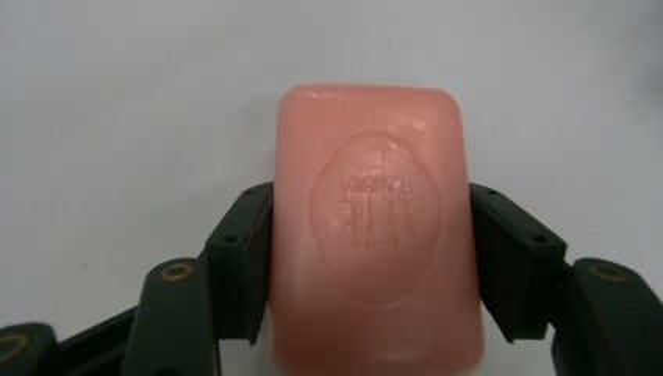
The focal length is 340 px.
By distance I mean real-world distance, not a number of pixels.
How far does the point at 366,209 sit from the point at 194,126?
0.077 metres

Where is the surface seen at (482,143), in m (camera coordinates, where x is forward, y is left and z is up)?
(0.126, -0.056, 0.017)

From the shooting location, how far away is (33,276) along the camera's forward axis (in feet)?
0.335

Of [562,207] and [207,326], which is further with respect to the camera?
[562,207]

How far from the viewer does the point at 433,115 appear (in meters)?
0.081

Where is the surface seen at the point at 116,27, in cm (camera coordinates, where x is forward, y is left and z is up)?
(12.6, 8.1, 6.0)

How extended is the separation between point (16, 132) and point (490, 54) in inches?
6.89

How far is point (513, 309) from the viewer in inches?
2.73

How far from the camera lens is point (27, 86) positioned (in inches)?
4.62

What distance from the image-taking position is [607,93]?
0.136 metres

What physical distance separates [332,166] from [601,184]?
11.2cm

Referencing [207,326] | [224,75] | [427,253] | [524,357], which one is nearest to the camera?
[207,326]

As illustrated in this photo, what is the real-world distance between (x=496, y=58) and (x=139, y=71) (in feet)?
0.450

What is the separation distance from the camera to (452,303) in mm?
71

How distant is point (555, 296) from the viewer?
66mm

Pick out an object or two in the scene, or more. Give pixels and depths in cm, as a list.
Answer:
- pink soap bar [376, 227]: 7.2 cm

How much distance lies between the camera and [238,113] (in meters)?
0.121

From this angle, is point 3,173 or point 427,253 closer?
point 427,253
